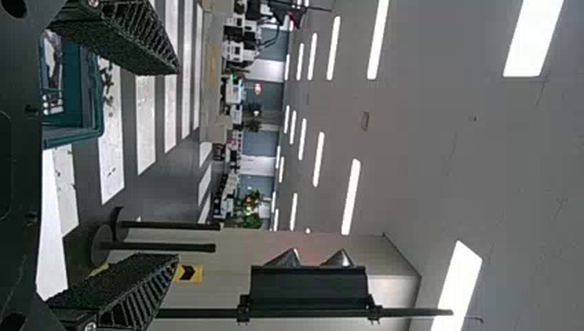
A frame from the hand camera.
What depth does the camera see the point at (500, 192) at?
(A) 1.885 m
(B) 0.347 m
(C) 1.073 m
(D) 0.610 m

A

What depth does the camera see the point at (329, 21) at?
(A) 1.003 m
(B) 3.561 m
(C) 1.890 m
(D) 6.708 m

D

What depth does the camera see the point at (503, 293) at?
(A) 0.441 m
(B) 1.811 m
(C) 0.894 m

B

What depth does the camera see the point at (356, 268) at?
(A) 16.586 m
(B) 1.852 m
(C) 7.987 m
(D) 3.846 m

B

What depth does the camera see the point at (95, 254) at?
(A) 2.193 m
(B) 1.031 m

A

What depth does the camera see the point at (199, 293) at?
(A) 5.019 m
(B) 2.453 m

B

